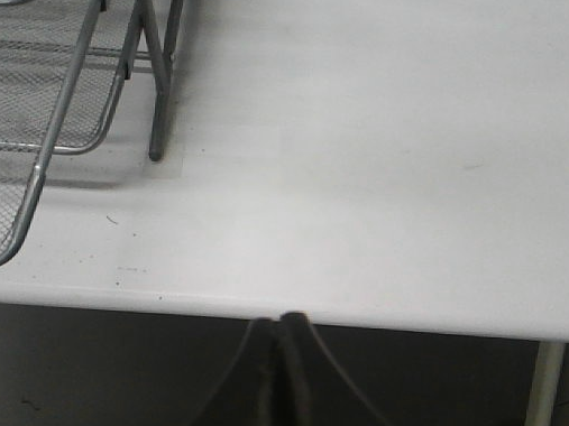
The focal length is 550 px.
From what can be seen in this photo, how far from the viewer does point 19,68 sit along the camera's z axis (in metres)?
0.451

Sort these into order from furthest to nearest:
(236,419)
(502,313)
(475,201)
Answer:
(475,201) > (502,313) > (236,419)

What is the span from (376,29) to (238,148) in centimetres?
17.3

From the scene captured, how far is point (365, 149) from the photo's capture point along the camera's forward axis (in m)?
0.433

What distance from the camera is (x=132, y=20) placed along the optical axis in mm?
387

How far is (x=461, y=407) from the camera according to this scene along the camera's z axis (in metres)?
0.903

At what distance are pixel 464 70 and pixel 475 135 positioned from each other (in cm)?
6.7

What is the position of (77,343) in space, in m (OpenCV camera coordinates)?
(-0.344, 0.218, 0.922)

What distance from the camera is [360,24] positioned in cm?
49.4

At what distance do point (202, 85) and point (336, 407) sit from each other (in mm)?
413

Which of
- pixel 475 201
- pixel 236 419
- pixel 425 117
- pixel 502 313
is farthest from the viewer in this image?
pixel 425 117

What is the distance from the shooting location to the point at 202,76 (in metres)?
0.465

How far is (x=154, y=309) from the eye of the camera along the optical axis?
0.378 metres

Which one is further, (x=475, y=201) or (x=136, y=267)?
(x=475, y=201)

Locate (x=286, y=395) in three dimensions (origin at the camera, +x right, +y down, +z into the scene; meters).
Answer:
(0.000, 0.029, 0.090)

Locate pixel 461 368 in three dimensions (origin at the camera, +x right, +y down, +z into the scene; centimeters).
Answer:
(28.0, 24.6, 88.8)

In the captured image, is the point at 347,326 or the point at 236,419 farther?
the point at 347,326

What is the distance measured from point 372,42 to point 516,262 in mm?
224

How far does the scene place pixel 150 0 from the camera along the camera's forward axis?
1.255 ft

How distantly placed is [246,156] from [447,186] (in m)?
0.154

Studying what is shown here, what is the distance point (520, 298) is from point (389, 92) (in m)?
0.191

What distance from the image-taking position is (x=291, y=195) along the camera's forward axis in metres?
0.413

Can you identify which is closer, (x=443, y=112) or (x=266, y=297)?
(x=266, y=297)
